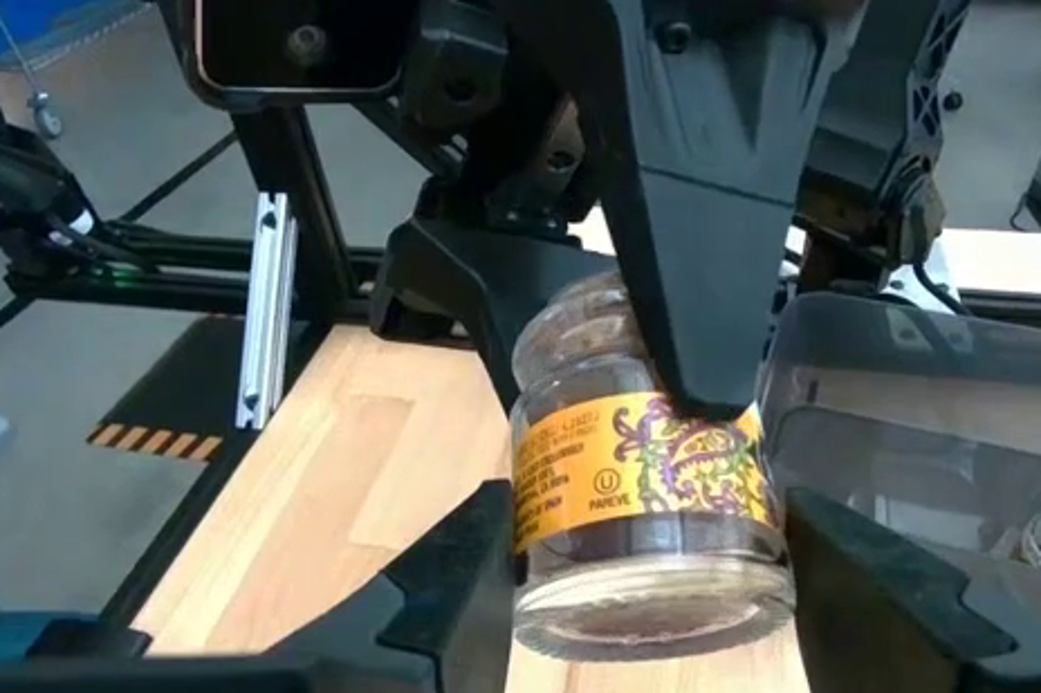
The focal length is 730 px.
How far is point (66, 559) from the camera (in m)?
1.422
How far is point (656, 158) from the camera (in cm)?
10.5
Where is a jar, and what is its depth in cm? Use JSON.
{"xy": [645, 507], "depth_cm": 9.5}
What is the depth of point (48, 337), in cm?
195.8
